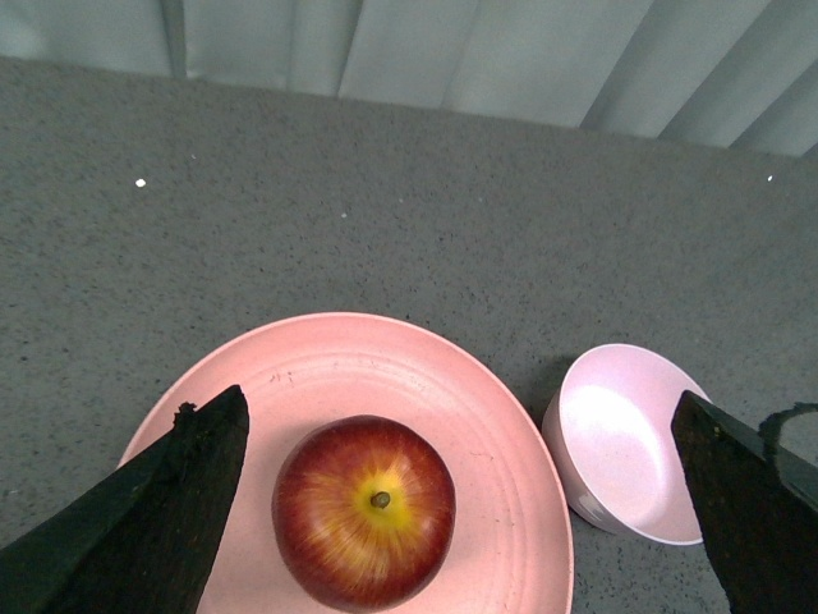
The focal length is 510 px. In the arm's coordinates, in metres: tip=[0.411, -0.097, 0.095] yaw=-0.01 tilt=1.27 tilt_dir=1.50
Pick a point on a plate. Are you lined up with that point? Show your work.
Plate: at (313, 370)
Spot straight below the gripper: (356, 577)
Error right in the picture: about -0.027 m
Error up in the picture: about 0.121 m
Picture right, in the arm's axes = (cos(yaw), sin(yaw)) = (cos(-0.01), sin(-0.01)) = (1.000, -0.010)
Picture up, in the arm's axes = (-sin(yaw), cos(yaw)) = (0.010, 1.000)
Move = error right * picture right + error up * picture up = -0.027 * (1.000, -0.010) + 0.121 * (0.010, 1.000) = (-0.026, 0.121) m
New position = tip + move = (0.411, -0.097) + (-0.026, 0.121) = (0.385, 0.024) m
Distance to move = sqrt((-0.026)^2 + 0.121^2) = 0.124 m
Lined up (within 0.02 m)? 0.124 >= 0.02, so no
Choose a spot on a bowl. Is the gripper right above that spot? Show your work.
Bowl: at (609, 415)
Spot straight below the gripper: (356, 577)
Error right in the picture: about 0.174 m
Error up in the picture: about 0.130 m
Picture right, in the arm's axes = (cos(yaw), sin(yaw)) = (cos(-0.01), sin(-0.01)) = (1.000, -0.010)
Picture up, in the arm's axes = (-sin(yaw), cos(yaw)) = (0.010, 1.000)
Move = error right * picture right + error up * picture up = 0.174 * (1.000, -0.010) + 0.130 * (0.010, 1.000) = (0.175, 0.128) m
New position = tip + move = (0.411, -0.097) + (0.175, 0.128) = (0.586, 0.031) m
Distance to move = sqrt(0.175^2 + 0.128^2) = 0.217 m
Lined up (within 0.02 m)? 0.217 >= 0.02, so no
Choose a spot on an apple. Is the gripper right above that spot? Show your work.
Apple: at (364, 489)
Spot straight below the gripper: (356, 577)
Error right in the picture: about 0.000 m
Error up in the picture: about 0.030 m
Picture right, in the arm's axes = (cos(yaw), sin(yaw)) = (cos(-0.01), sin(-0.01)) = (1.000, -0.010)
Picture up, in the arm's axes = (-sin(yaw), cos(yaw)) = (0.010, 1.000)
Move = error right * picture right + error up * picture up = 0.000 * (1.000, -0.010) + 0.030 * (0.010, 1.000) = (0.000, 0.030) m
New position = tip + move = (0.411, -0.097) + (0.000, 0.030) = (0.411, -0.067) m
Distance to move = sqrt(0.000^2 + 0.030^2) = 0.030 m
Lined up (within 0.02 m)? 0.030 >= 0.02, so no
